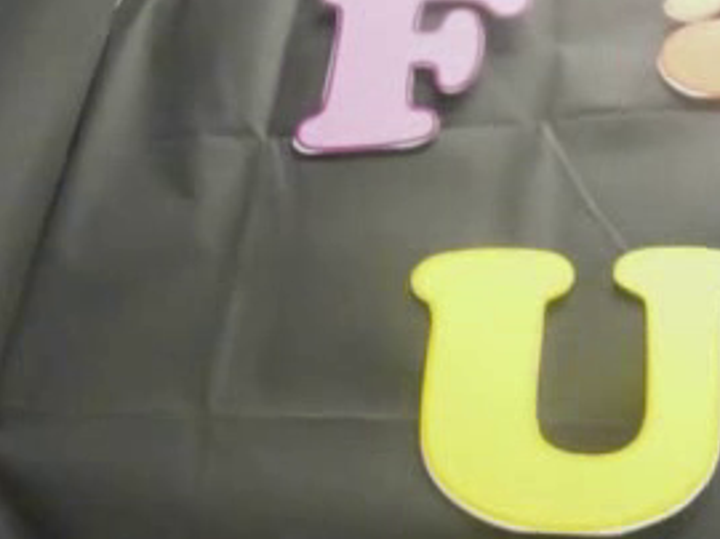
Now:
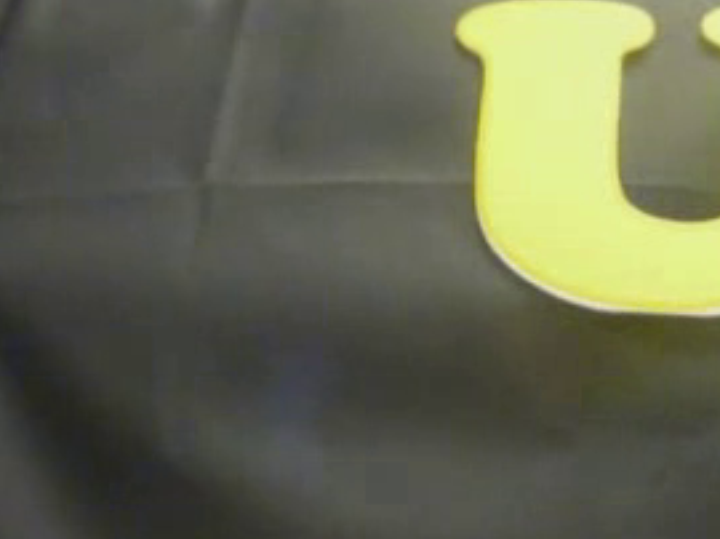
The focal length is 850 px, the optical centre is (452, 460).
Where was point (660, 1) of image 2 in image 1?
[581, 246]
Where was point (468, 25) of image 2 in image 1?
[420, 275]
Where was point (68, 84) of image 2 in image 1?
[96, 309]
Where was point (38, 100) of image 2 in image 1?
[72, 321]
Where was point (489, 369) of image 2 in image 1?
out of view
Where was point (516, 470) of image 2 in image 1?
out of view
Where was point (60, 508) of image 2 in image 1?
out of view
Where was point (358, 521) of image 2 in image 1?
out of view
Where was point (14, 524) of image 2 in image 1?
out of view
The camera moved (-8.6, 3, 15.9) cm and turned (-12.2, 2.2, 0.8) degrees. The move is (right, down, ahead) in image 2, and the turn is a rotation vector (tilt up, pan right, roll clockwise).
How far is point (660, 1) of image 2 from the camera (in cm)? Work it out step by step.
Same point in image 1: (581, 246)
Lens distortion: too large to triangulate
Depth: about 67.0 cm
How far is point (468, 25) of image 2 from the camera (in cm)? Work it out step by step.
Same point in image 1: (420, 275)
Lens distortion: too large to triangulate
Depth: about 68.3 cm
